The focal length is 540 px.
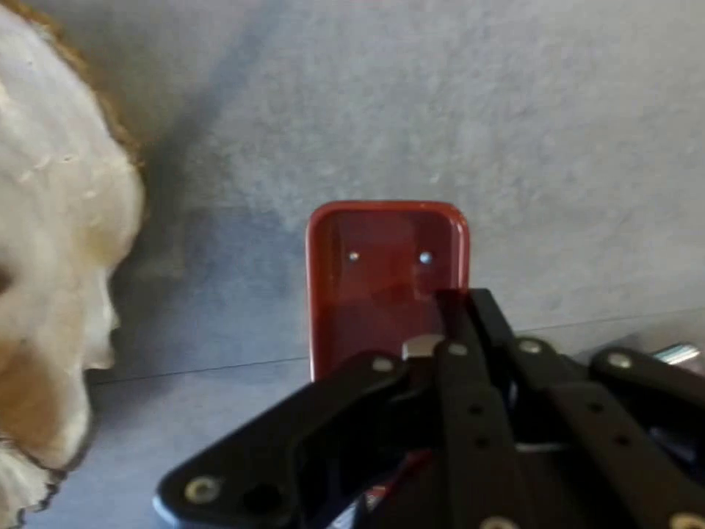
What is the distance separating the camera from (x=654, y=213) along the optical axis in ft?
0.991

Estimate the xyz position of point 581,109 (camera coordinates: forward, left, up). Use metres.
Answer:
(0.280, -0.120, 0.081)

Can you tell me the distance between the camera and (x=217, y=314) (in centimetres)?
32.8

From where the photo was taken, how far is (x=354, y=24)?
26.4cm

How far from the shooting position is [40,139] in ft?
0.864

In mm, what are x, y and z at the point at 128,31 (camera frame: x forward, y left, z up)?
(265, 109, 113)

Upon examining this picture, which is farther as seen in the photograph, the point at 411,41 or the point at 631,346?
the point at 631,346

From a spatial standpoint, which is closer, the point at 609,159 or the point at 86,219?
the point at 86,219

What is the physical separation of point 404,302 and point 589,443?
8.9 centimetres

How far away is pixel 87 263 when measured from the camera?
0.278m

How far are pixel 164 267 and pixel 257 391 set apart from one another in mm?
101

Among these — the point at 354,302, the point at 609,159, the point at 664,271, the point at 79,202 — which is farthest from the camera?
the point at 664,271

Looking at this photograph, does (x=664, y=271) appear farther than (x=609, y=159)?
Yes

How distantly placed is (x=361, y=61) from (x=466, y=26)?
0.177 ft

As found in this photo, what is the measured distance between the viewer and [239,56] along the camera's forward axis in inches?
10.62

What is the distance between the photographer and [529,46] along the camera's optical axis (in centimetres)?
26.8

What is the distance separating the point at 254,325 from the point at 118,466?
15.2 centimetres

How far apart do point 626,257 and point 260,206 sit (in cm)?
21.4

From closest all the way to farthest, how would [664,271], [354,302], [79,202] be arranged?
[354,302] → [79,202] → [664,271]

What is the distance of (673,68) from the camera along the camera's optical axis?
0.891ft

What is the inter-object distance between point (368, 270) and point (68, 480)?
330mm

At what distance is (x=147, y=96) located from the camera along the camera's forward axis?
27.8 centimetres

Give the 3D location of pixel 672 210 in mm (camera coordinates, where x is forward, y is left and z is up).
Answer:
(301, -181, 31)
